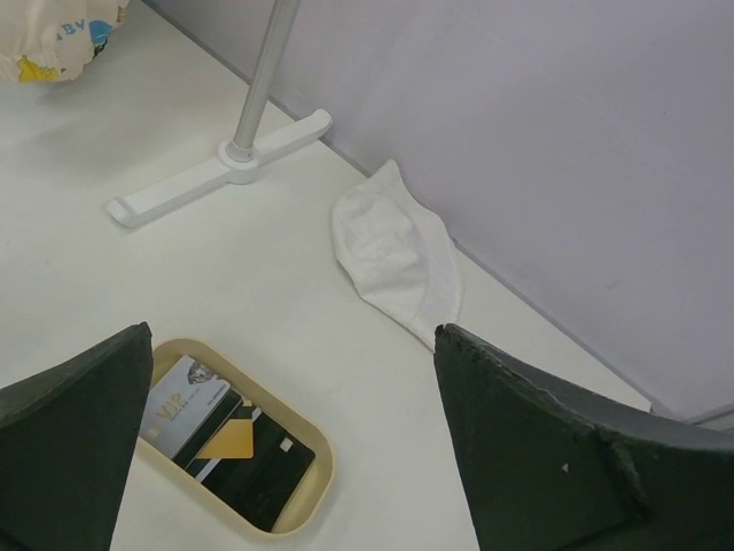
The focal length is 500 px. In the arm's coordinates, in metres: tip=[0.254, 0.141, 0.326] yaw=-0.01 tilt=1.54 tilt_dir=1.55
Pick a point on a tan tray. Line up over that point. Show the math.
Tan tray: pixel (314, 484)
Going straight down, the gripper lands at: (173, 530)
Gap right in the picture: about 0.114 m
Gap up in the picture: about 0.040 m
Picture right, in the arm's axes = (cos(yaw), sin(yaw)) = (cos(-0.01), sin(-0.01)) = (1.000, -0.010)
Picture up, in the arm's axes = (-sin(yaw), cos(yaw)) = (0.010, 1.000)
Move = gap right * picture right + gap up * picture up = 0.114 * (1.000, -0.010) + 0.040 * (0.010, 1.000) = (0.114, 0.039) m
Goal = tip + move = (0.254, 0.141) + (0.114, 0.039) = (0.368, 0.180) m
Length of the move = sqrt(0.114^2 + 0.039^2) = 0.120 m
Lined up before the move (within 0.02 m)? 0.120 >= 0.02, so no
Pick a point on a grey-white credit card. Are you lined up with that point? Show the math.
Grey-white credit card: pixel (189, 390)
Going straight down, the gripper lands at: (173, 530)
Gap right in the picture: about -0.004 m
Gap up in the picture: about 0.109 m
Picture right, in the arm's axes = (cos(yaw), sin(yaw)) = (cos(-0.01), sin(-0.01)) = (1.000, -0.010)
Picture up, in the arm's axes = (-sin(yaw), cos(yaw)) = (0.010, 1.000)
Move = gap right * picture right + gap up * picture up = -0.004 * (1.000, -0.010) + 0.109 * (0.010, 1.000) = (-0.003, 0.109) m
Goal = tip + move = (0.254, 0.141) + (-0.003, 0.109) = (0.251, 0.250) m
Length of the move = sqrt((-0.003)^2 + 0.109^2) = 0.109 m
Lined up (within 0.02 m)? 0.109 >= 0.02, so no
